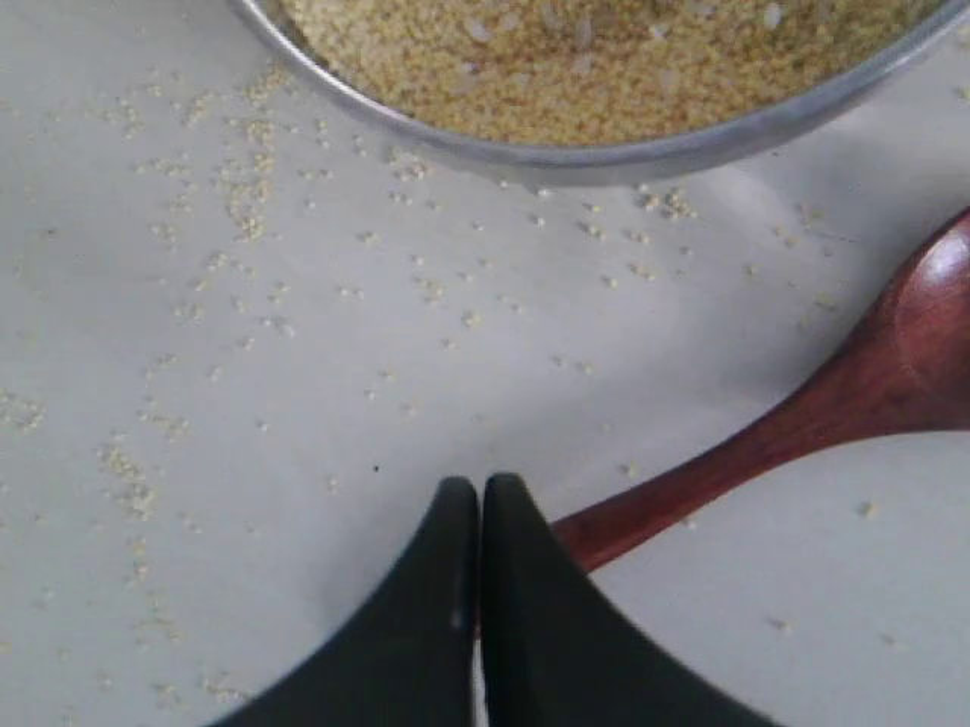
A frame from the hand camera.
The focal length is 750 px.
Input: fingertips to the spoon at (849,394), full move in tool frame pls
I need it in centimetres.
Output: 7.3 cm right, then 0.9 cm up, then 3.1 cm forward
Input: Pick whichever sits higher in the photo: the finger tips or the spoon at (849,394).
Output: the spoon at (849,394)
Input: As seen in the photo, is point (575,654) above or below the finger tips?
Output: below
